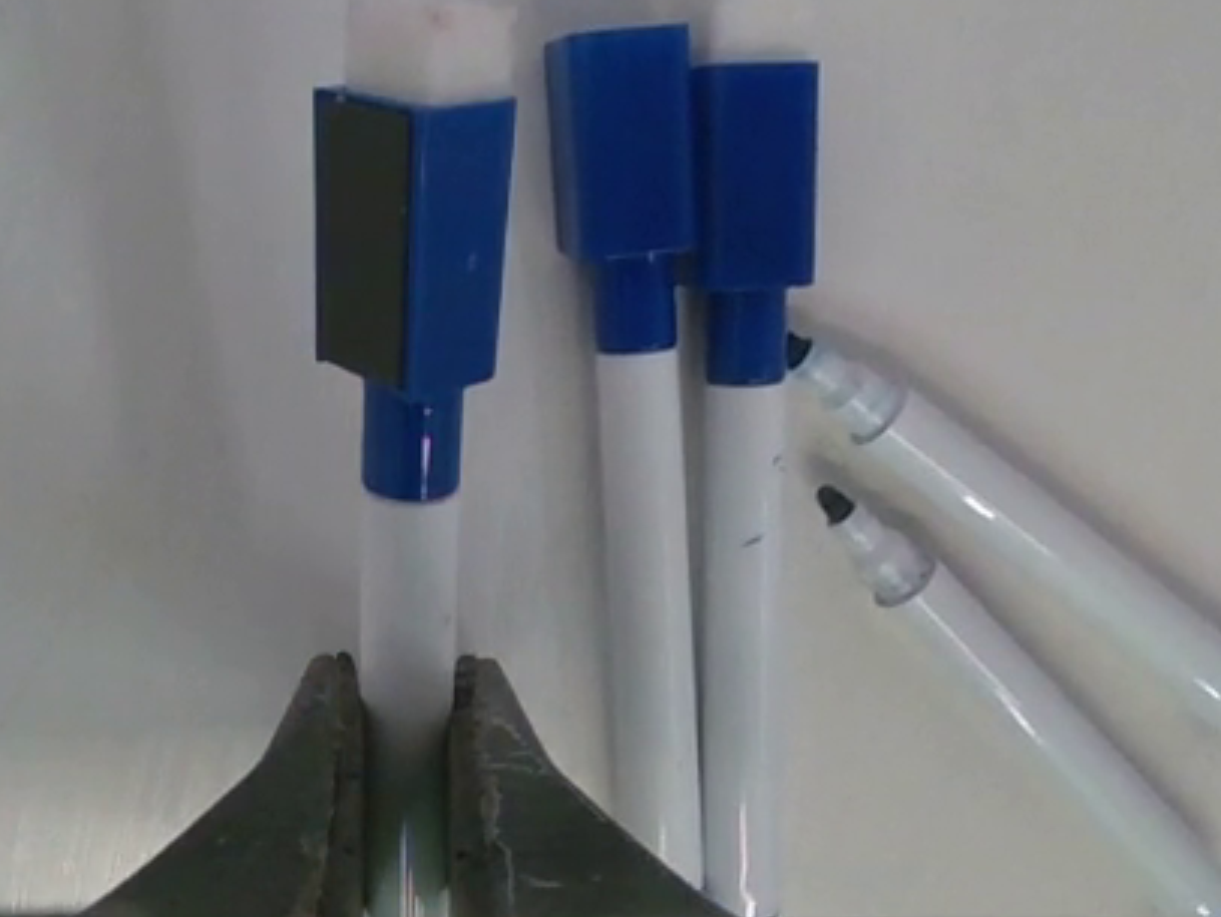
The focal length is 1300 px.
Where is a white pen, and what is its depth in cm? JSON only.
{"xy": [912, 452], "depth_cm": 15.4}
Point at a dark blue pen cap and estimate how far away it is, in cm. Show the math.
Position in the image: (612, 70)
Endpoints: (615, 31), (629, 256)
Apparent span = √((629 - 615)² + (256 - 31)²) = 225 px
Real span ≈ 2.2 cm
Distance from the camera = focal length · real span / apparent span = 1300 · 2.2 / 225 = 12.7 cm
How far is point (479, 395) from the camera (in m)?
0.145
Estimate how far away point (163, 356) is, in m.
0.140
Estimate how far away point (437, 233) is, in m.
0.101
